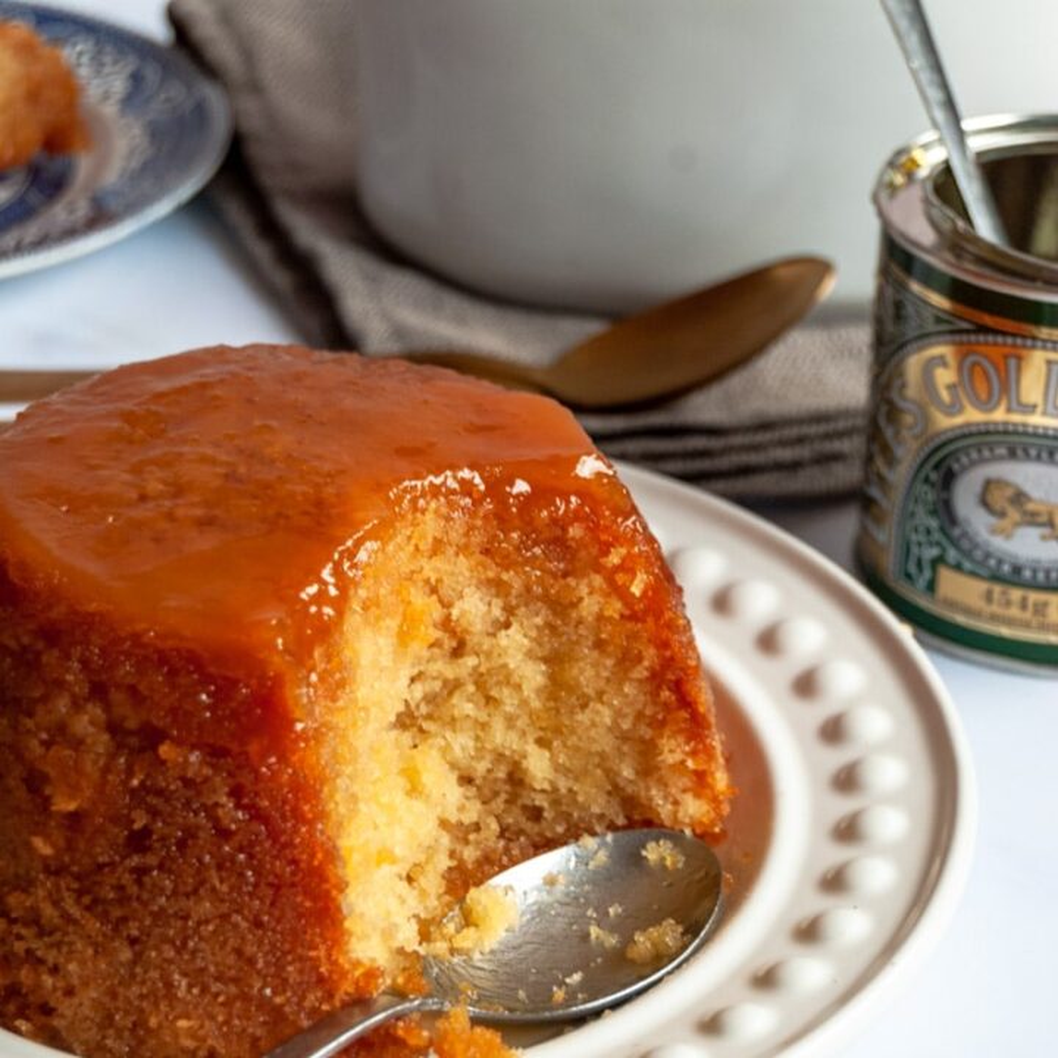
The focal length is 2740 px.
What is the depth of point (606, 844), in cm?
50.2
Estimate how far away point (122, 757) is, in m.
0.449
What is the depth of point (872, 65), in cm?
62.3
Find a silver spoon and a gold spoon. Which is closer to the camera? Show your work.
Silver spoon: pixel (560, 939), depth ≈ 47.9 cm
Gold spoon: pixel (669, 340), depth ≈ 64.4 cm
Comparison: 47.9 < 64.4
Closer: silver spoon
